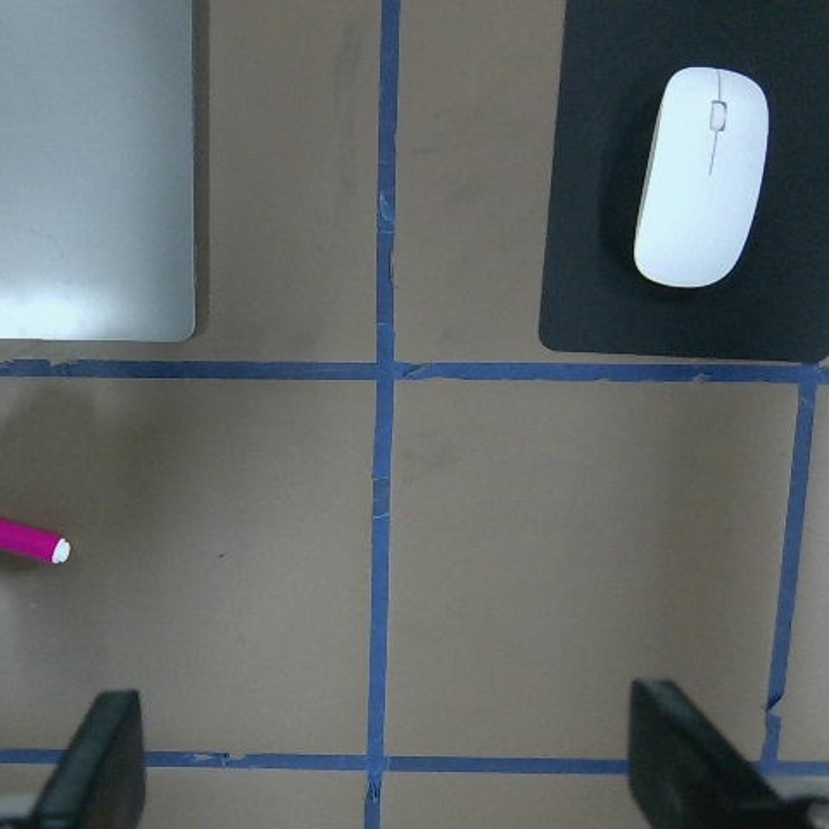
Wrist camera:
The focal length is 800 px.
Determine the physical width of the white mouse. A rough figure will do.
roughly 59 mm
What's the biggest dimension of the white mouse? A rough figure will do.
It measures roughly 111 mm.
